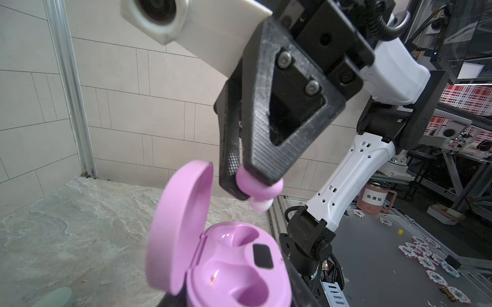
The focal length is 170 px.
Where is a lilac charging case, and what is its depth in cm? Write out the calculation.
Pixel: (221, 258)
Endpoints: (149, 233), (268, 233)
Size in pixels = 268 - 149 = 119 px
Physical size ≈ 5.3 cm
Depth = focal length · physical size / size in pixels = 170 · 5.3 / 119 = 7.6 cm
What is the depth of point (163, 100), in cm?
59.2
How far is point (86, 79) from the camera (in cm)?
57.4
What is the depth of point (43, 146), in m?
0.532
